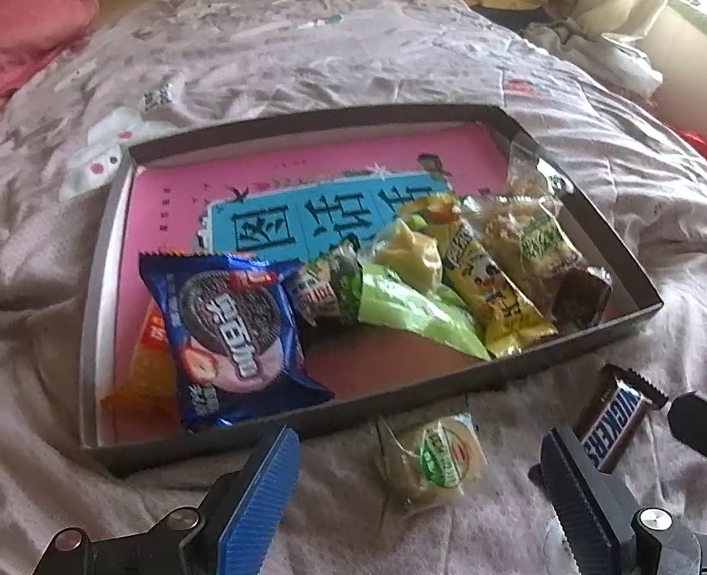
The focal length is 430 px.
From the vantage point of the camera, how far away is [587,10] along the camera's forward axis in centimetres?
125.4

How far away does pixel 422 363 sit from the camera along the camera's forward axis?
0.672ft

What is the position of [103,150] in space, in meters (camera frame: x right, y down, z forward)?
(-0.222, -0.120, 0.319)

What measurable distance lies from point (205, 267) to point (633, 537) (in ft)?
0.548

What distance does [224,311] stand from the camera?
0.163 metres

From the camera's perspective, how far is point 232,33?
1.854ft

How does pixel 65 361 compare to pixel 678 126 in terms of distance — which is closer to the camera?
pixel 65 361

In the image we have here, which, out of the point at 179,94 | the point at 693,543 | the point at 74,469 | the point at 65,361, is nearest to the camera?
the point at 693,543

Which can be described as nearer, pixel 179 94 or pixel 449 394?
pixel 449 394

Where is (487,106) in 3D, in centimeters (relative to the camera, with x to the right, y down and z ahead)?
(10.8, -15.5, 33.1)

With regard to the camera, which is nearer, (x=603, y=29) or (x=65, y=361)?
(x=65, y=361)

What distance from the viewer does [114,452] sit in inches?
5.73

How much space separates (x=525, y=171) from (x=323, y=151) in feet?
0.492

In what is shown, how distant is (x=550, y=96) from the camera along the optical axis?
1.476 feet

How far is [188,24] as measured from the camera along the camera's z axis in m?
0.608

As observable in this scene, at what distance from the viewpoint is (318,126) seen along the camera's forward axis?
318 millimetres

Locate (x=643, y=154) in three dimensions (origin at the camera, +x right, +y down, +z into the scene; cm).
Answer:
(28.0, -13.9, 34.2)

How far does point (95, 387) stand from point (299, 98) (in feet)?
1.106

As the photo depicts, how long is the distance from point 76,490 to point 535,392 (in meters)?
0.221

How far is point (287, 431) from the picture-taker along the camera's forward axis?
11.2 centimetres

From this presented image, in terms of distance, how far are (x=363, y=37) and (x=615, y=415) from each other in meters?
0.611

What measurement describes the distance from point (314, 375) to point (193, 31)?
0.636 m

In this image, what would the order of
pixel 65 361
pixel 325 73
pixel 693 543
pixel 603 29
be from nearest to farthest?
pixel 693 543, pixel 65 361, pixel 325 73, pixel 603 29
